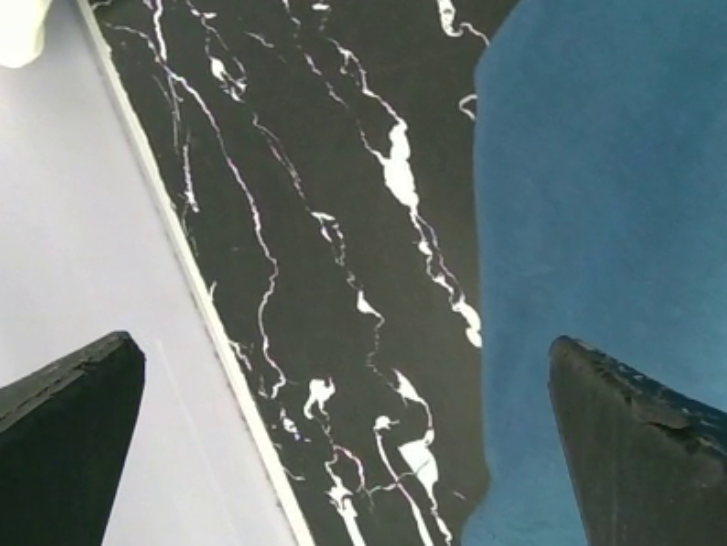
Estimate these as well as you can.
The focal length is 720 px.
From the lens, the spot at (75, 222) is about 340 millimeters away.
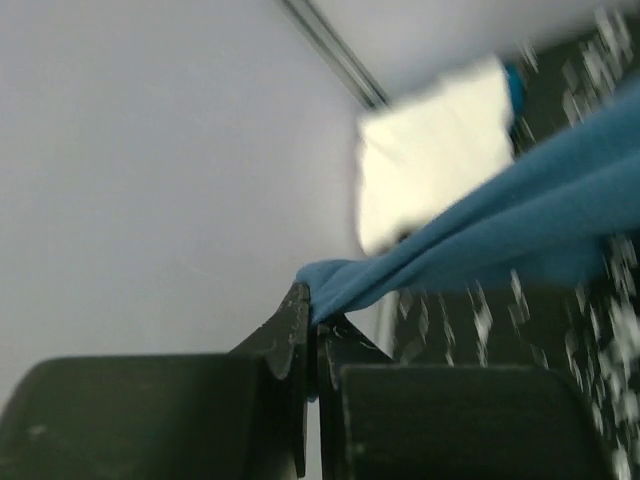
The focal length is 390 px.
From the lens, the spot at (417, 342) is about 454 millimeters away.
